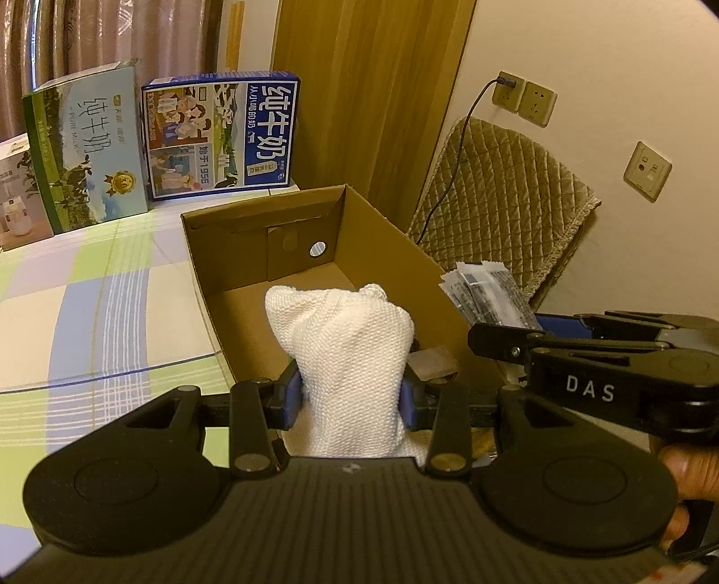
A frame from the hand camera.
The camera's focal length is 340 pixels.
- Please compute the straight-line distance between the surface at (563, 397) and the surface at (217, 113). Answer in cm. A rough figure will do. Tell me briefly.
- The estimated distance from the surface at (217, 113) to the surface at (563, 397) is 60 cm.
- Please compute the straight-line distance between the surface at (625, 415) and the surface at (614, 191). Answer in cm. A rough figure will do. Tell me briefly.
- The estimated distance from the surface at (614, 191) to the surface at (625, 415) is 64 cm.
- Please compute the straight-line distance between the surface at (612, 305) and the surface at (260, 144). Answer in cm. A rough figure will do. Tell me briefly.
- The estimated distance from the surface at (260, 144) to the surface at (612, 305) is 78 cm.
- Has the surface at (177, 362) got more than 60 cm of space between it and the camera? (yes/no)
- no
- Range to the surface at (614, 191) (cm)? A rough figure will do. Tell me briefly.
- The range from the camera to the surface at (614, 191) is 50 cm.
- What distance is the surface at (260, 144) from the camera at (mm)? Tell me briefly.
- Measured from the camera, the surface at (260, 144) is 563 mm away.
